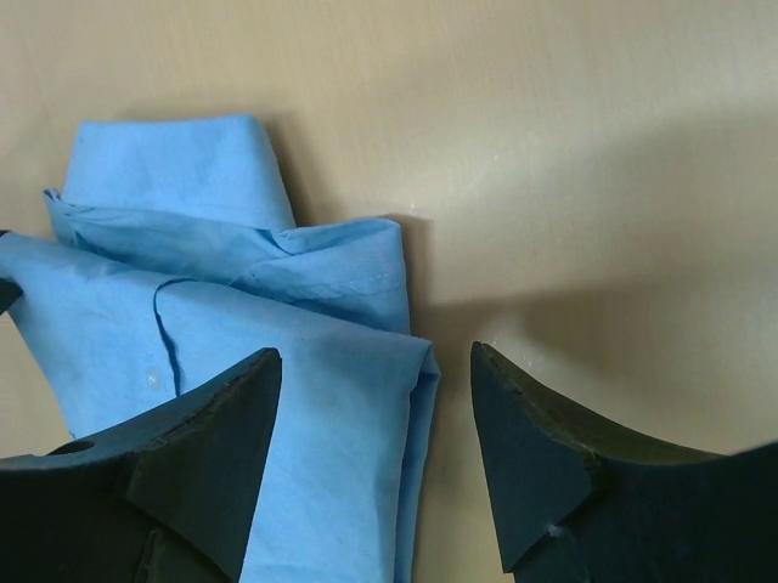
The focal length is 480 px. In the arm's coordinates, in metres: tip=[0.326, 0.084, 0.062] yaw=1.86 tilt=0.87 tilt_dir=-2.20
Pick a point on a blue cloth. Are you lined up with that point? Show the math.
Blue cloth: pixel (179, 267)
Spot straight below the gripper: (390, 349)
Gap right in the image ≈ -0.128 m
Gap up in the image ≈ 0.015 m
Image right, in the arm's axes = (cos(yaw), sin(yaw)) = (cos(1.86), sin(1.86)) = (-0.285, 0.958)
Image up, in the arm's axes = (-sin(yaw), cos(yaw)) = (-0.958, -0.285)
Move = gap right × image right + gap up × image up = -0.128 × (-0.285, 0.958) + 0.015 × (-0.958, -0.285) = (0.022, -0.127) m
New position = tip + move = (0.326, 0.084) + (0.022, -0.127) = (0.348, -0.043) m
Length of the move = √(0.022² + (-0.127)²) = 0.129 m
Lined up (within 0.02 m)? 0.129 ≥ 0.02, so no
